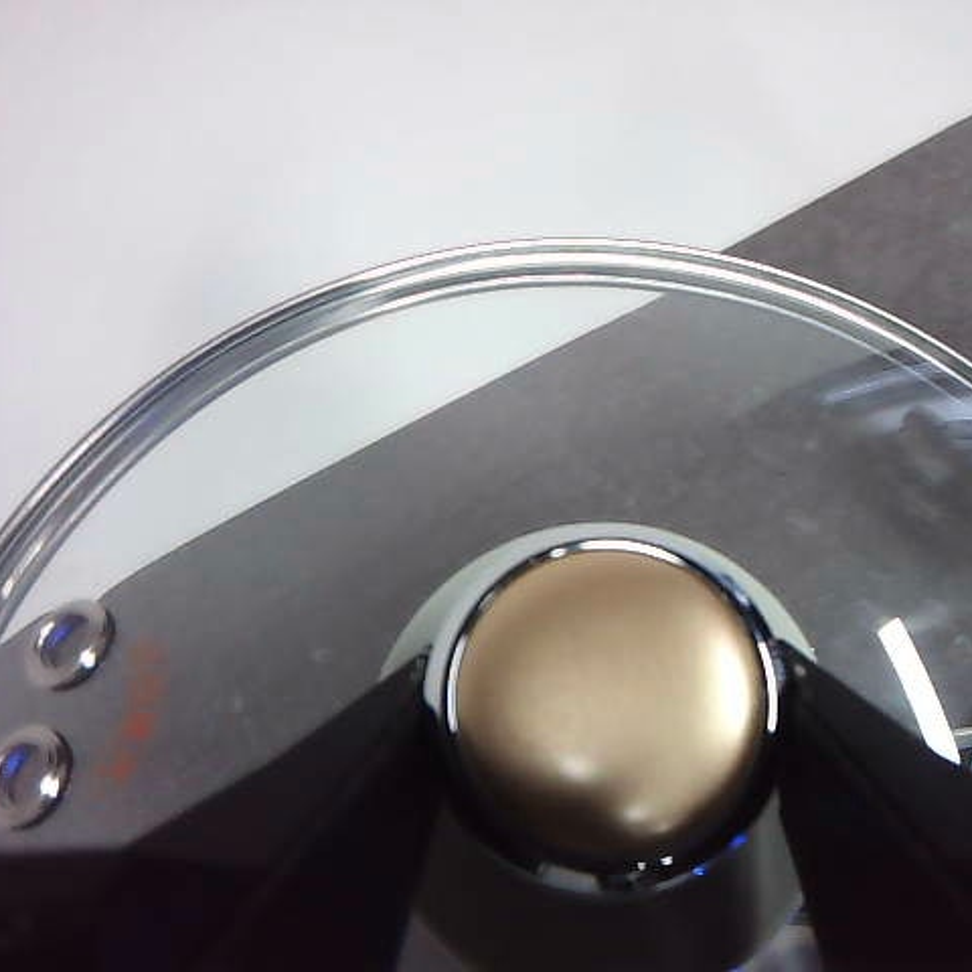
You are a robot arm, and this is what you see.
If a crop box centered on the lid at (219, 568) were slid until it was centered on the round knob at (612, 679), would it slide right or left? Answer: right
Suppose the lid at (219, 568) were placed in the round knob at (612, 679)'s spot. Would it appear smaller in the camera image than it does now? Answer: no
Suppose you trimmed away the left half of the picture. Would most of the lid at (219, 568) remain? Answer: no
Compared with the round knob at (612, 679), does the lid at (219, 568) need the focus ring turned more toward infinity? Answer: yes
